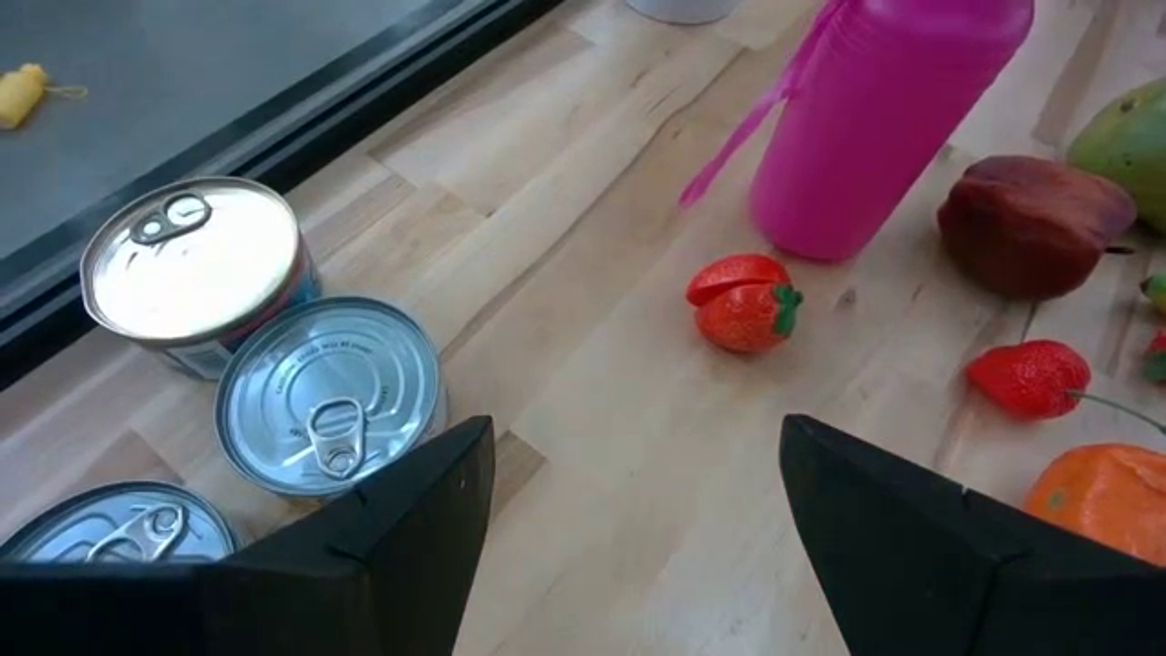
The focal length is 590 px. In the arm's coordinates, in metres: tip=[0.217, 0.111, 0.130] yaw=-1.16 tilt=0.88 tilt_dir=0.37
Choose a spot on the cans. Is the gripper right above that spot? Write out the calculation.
Cans: at (328, 396)
Where the gripper would land: (598, 567)
Gap right in the image ≈ -0.107 m
Gap up in the image ≈ 0.057 m
Image right, in the arm's axes = (cos(yaw), sin(yaw)) = (cos(-1.16), sin(-1.16)) = (0.399, -0.917)
Image up, in the arm's axes = (-sin(yaw), cos(yaw)) = (0.917, 0.399)
Move = gap right × image right + gap up × image up = -0.107 × (0.399, -0.917) + 0.057 × (0.917, 0.399) = (0.010, 0.121) m
Goal = tip + move = (0.217, 0.111) + (0.010, 0.121) = (0.227, 0.232) m
Distance to move = √(0.010² + 0.121²) = 0.121 m
Lined up (within 0.02 m)? 0.121 ≥ 0.02, so no
